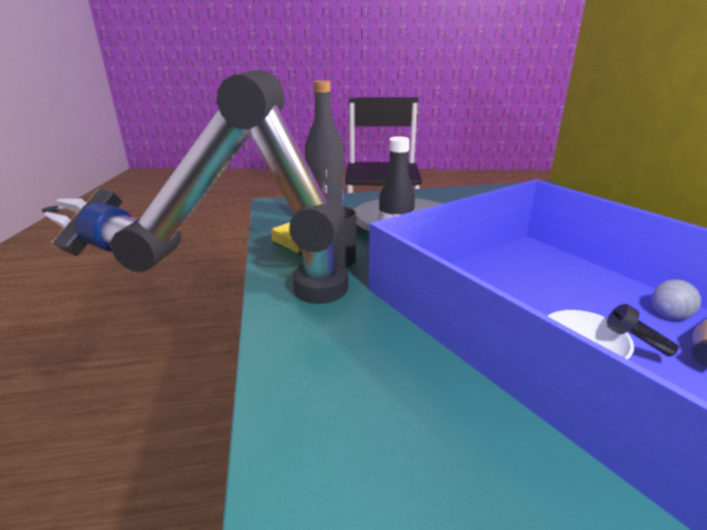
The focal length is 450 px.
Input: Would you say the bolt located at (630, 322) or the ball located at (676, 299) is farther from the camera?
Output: The ball
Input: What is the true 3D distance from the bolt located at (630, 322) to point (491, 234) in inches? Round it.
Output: 14 inches
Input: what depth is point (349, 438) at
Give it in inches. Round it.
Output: 19 inches
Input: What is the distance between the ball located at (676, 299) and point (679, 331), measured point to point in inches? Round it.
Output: 2 inches
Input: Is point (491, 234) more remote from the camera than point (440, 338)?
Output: Yes
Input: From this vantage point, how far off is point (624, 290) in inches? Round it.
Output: 29 inches
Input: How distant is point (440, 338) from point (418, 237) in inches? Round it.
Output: 8 inches
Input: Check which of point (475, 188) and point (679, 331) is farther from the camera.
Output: Point (475, 188)
